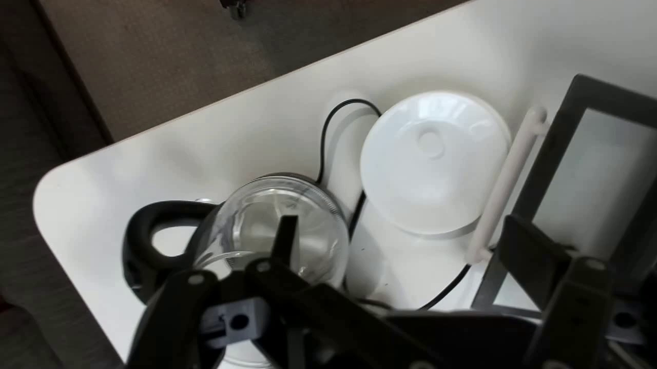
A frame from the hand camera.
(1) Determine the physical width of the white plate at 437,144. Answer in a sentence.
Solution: The white plate at 437,144 measures 16 cm across.
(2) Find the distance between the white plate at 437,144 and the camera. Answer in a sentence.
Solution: From the lens, the white plate at 437,144 is about 44 cm away.
